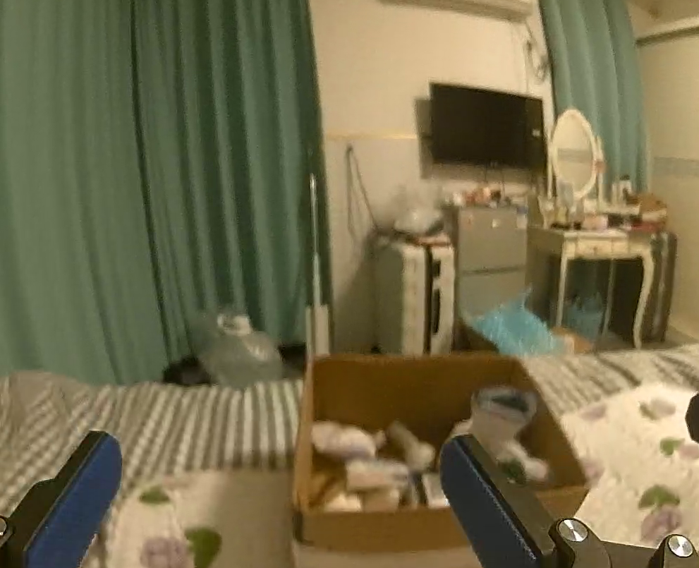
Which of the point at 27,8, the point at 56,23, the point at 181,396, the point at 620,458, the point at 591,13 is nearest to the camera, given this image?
the point at 620,458

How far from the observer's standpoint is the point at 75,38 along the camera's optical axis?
3.678 feet

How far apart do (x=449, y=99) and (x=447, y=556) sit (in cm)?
221.7

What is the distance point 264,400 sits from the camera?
534 millimetres

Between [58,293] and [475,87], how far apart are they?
219.7 centimetres

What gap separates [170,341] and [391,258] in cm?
120.5

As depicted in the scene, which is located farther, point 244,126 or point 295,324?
point 295,324

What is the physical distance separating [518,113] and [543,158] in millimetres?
288

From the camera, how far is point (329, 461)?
0.39m

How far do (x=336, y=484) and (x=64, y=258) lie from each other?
3.782 ft

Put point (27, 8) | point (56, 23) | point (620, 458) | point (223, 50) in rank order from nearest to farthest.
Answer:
point (620, 458) → point (27, 8) → point (56, 23) → point (223, 50)

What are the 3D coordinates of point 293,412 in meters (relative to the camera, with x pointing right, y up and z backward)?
(-0.066, -0.154, -0.506)

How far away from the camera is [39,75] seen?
908 mm

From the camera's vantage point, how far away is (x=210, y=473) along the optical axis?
369 mm

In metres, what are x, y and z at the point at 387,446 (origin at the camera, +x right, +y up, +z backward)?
(0.043, -0.165, -0.425)

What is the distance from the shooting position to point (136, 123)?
185.5cm

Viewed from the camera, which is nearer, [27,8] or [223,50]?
[27,8]

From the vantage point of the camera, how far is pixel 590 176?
2.32 meters

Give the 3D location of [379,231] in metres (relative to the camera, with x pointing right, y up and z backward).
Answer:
(0.156, 0.272, -2.236)

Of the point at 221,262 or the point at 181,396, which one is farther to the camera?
the point at 221,262

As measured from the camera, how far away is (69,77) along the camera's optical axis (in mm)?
1109

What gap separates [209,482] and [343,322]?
6.385 ft

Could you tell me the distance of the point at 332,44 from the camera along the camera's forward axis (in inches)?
79.49
